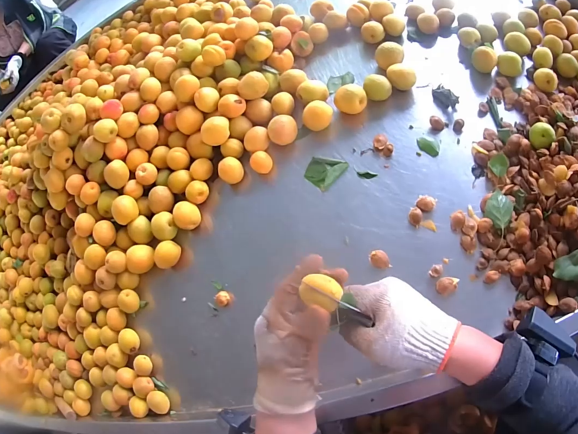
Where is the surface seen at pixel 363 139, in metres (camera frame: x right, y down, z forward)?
(0.108, -0.115, 0.479)

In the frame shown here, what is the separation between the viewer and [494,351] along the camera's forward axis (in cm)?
24.3

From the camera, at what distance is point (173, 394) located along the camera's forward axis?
1.503ft

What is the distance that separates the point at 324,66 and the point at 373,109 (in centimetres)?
12.8

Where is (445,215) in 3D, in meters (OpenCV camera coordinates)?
(0.207, -0.004, 0.411)

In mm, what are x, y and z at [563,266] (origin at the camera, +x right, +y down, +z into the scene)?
(343, 59, 312)

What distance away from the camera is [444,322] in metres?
0.27

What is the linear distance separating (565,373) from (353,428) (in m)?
0.48

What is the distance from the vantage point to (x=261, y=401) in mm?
275

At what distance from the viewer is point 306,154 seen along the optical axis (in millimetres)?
500

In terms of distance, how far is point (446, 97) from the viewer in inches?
17.89

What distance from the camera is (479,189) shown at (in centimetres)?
40.8

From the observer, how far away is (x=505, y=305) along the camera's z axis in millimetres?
355

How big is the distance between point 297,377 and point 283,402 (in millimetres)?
31

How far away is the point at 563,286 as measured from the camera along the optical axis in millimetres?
309

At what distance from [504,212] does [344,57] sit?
37.1cm

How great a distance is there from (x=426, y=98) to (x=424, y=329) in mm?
375
